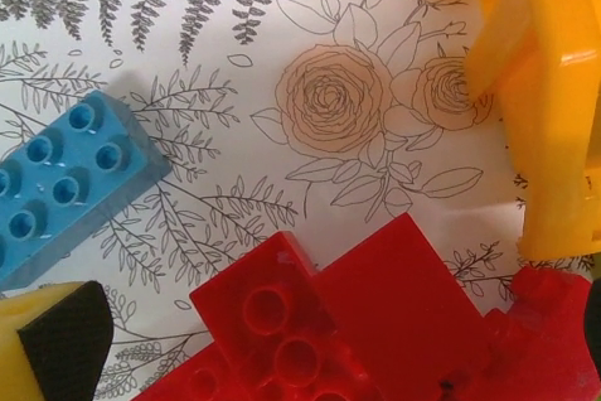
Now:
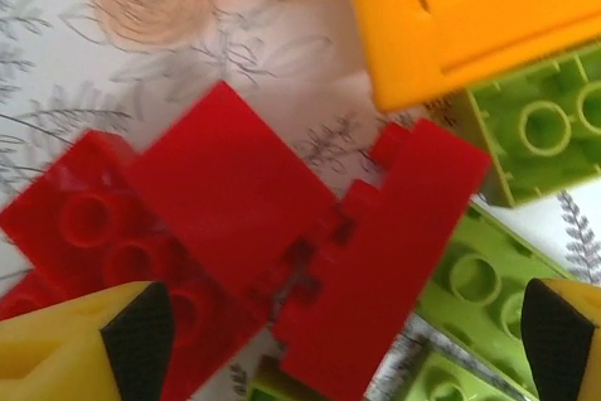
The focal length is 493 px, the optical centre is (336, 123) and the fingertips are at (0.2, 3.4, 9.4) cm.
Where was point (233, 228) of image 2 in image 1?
[400, 349]
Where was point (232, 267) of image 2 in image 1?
[395, 384]
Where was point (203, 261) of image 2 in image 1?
[370, 374]
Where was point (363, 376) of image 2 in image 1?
out of view
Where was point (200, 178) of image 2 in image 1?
[377, 298]
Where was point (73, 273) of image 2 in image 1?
[248, 355]
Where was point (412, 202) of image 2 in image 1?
[565, 354]
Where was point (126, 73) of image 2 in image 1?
[300, 174]
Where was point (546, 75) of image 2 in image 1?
out of view
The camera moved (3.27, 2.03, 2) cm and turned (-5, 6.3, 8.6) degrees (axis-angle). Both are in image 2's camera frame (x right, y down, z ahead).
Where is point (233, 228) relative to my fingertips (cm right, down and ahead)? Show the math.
In image 1: (400, 349)
Lens distortion: small
With the camera's turn undone = (400, 349) rotated by (5, -6.3, -8.6) degrees = (373, 289)
Disparity in x = 373 - 233 = 140 px
Pixels from centre = 373 - 336 = 37 px
Depth = (focal length · move right - pixels from centre · move ahead) / disparity = (493 · 3.27 - 37 · 2) / 140 = (1612.11 - 74) / 140 = 1538.11 / 140 = 11.0 cm
Right of the camera = (x - centre x) · depth / focal length = (233 - 336) · 11.0 / 493 = -2.3 cm
Down from the camera = (y - centre y) · depth / focal length = (228 - 123) · 11.0 / 493 = 2.3 cm
From the fingertips = (right, down, depth) - fingertips = (-2.3, 2.3, 11.0) - (0.2, 3.4, 9.4) = (-2.5, -1.1, 1.6) cm
Between the fingers? no
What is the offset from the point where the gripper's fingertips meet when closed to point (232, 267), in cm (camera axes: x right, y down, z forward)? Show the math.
In image 1: (395, 384)
Lens distortion: small
With the camera's turn undone = (395, 384) rotated by (5, -6.3, -8.6) degrees = (373, 322)
Disparity in x = 373 - 232 = 141 px
Pixels from centre = 373 - 336 = 37 px
Depth = (focal length · move right - pixels from centre · move ahead) / disparity = (493 · 3.27 - 37 · 2) / 141 = (1612.11 - 74) / 141 = 1538.11 / 141 = 10.9 cm
Right of the camera = (x - centre x) · depth / focal length = (232 - 336) · 10.9 / 493 = -2.3 cm
Down from the camera = (y - centre y) · depth / focal length = (267 - 123) · 10.9 / 493 = 3.2 cm
From the fingertips = (right, down, depth) - fingertips = (-2.3, 3.2, 10.9) - (0.2, 3.4, 9.4) = (-2.5, -0.2, 1.5) cm
Between the fingers? maybe
